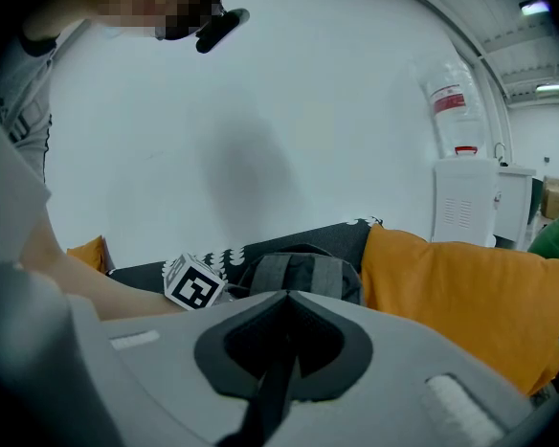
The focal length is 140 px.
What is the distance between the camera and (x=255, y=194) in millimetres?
437

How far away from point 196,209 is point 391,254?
56.5 cm

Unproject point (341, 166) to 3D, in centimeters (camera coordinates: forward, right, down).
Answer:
(43.2, 20.1, -19.0)

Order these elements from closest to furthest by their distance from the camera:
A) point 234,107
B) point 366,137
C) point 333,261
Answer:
1. point 333,261
2. point 234,107
3. point 366,137

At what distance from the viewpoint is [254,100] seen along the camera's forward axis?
0.366 m

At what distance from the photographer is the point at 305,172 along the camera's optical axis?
0.431 metres

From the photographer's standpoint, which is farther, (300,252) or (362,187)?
(362,187)

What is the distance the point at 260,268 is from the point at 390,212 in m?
0.524

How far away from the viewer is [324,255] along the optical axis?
1.196ft

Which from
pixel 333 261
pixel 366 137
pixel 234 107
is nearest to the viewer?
pixel 333 261

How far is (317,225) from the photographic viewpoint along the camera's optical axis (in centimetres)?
47.4

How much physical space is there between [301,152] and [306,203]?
160 mm

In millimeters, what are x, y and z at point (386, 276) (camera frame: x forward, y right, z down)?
(265, 236, 119)

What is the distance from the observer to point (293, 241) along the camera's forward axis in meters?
0.451

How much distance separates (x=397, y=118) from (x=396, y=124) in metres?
0.034

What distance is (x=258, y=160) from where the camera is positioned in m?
0.414

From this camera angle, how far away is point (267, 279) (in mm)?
307

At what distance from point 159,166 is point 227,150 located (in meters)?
0.245

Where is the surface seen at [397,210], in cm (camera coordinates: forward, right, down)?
(48.1, 47.7, -5.4)

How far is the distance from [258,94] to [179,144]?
0.968ft

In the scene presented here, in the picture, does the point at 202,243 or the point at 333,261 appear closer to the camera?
the point at 333,261

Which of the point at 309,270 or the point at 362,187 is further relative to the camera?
the point at 362,187

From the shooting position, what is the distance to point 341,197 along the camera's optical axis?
0.457 metres
